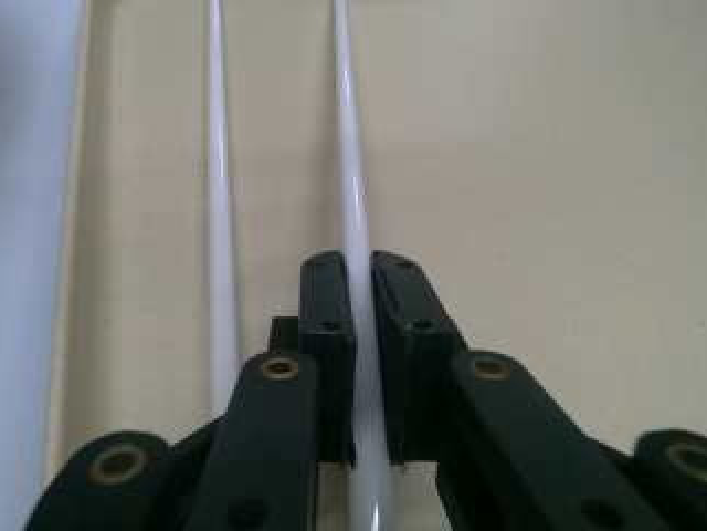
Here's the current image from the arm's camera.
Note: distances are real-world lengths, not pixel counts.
[INFO] spatial distance the spot at pixel 652,213 to the spot at pixel 467,56: 81mm
[INFO] the spot at pixel 292,346/the spot at pixel 467,56 farther from lens: the spot at pixel 467,56
[INFO] range to the spot at pixel 177,125: 139mm
[INFO] measured depth of the spot at pixel 476,138: 155mm
[INFO] the spot at pixel 652,213 camera depth: 149mm
[INFO] the spot at pixel 584,167 camera depth: 155mm
[INFO] the spot at pixel 1,195 observed depth: 119mm
[INFO] the spot at pixel 584,167 to the spot at pixel 1,195 straight line: 169mm
